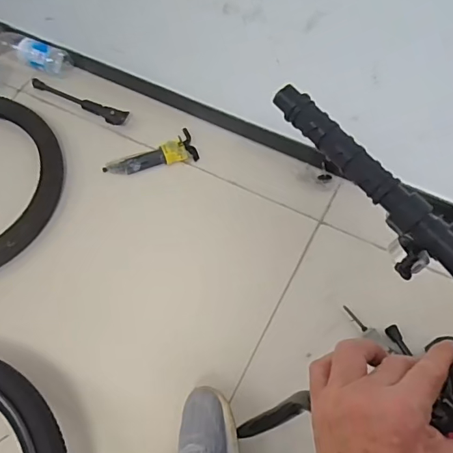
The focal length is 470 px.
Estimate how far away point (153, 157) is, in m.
1.044
